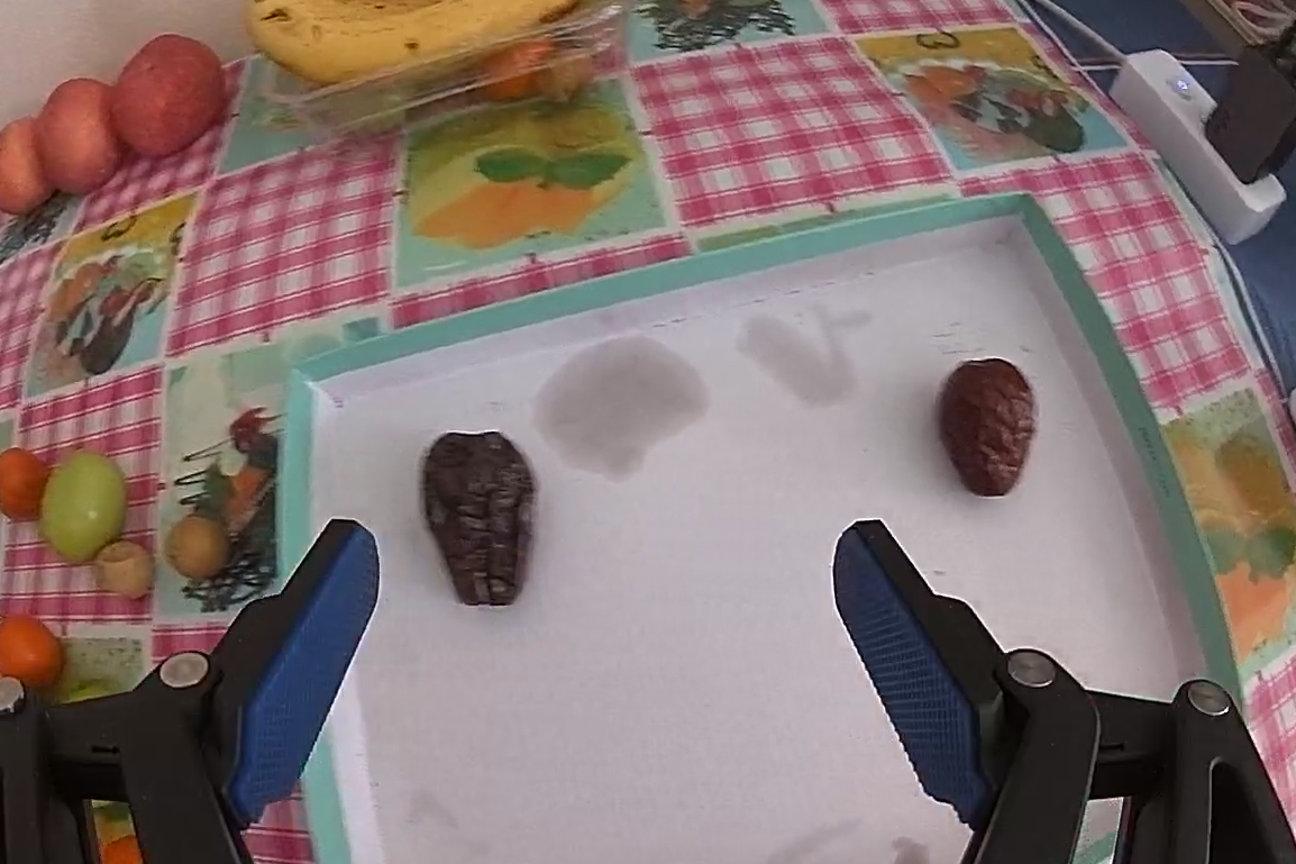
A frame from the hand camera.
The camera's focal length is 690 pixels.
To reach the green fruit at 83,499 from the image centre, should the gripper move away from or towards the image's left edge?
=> towards
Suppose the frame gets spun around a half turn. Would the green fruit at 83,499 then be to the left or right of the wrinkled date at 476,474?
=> right
